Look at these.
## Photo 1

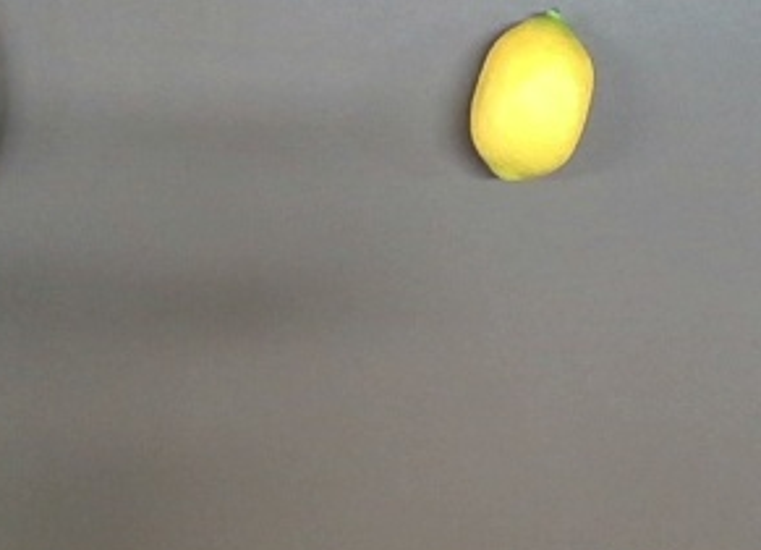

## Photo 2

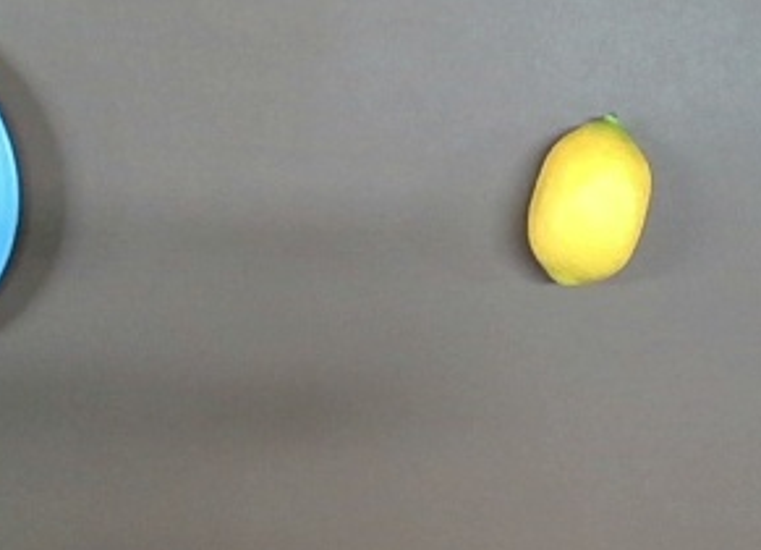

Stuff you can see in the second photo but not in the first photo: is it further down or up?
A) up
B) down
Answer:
A
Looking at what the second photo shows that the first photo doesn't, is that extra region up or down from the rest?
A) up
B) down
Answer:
A
